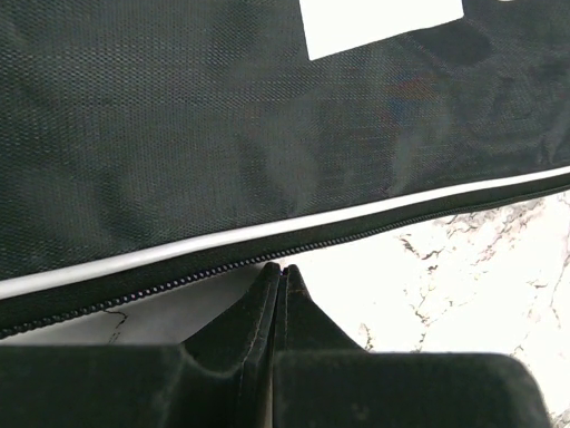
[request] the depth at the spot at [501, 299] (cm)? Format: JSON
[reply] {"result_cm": 23.7}
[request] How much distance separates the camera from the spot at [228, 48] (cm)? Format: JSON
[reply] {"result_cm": 12.1}
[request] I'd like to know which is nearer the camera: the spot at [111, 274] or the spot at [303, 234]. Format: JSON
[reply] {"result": "spot at [111, 274]"}
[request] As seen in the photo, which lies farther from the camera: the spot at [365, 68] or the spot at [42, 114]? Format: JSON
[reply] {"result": "spot at [365, 68]"}
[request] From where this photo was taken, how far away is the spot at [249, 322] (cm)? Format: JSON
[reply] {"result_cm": 9.4}
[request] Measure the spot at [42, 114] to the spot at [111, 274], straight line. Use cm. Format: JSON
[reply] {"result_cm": 4.2}
